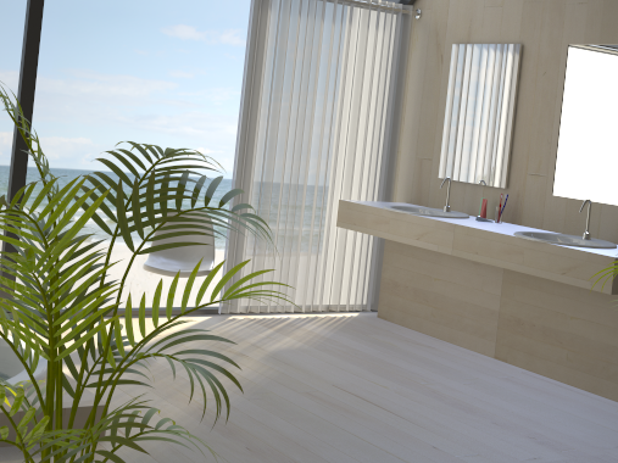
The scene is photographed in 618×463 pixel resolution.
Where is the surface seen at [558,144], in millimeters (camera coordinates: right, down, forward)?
(1419, -492, 6019)

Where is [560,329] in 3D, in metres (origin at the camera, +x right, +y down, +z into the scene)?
(1.36, 0.53, 5.79)

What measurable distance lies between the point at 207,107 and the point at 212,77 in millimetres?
479

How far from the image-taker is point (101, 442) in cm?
416

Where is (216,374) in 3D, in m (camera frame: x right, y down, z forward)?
(-0.44, 0.68, 5.34)

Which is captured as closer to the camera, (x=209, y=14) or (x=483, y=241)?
(x=483, y=241)

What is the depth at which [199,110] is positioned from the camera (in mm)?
16921

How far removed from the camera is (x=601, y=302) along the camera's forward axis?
5.53 metres

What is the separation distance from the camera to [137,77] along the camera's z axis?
16.6 metres

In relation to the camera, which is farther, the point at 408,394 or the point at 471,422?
the point at 408,394

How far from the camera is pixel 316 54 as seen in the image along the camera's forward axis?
6.84m

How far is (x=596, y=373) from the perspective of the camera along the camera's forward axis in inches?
219

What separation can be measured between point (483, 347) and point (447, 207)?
893 mm

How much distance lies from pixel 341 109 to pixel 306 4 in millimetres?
713

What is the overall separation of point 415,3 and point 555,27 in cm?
142

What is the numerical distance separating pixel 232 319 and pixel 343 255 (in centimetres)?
87

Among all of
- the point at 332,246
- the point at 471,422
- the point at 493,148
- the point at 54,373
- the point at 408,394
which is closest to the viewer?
the point at 54,373

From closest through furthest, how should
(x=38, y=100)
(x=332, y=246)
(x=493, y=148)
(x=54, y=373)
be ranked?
(x=54, y=373), (x=493, y=148), (x=332, y=246), (x=38, y=100)

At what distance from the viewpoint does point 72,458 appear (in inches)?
103

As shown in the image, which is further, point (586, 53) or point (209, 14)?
point (209, 14)

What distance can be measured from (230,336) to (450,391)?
1.44 metres

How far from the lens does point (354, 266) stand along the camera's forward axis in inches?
285

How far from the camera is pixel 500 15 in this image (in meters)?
6.47
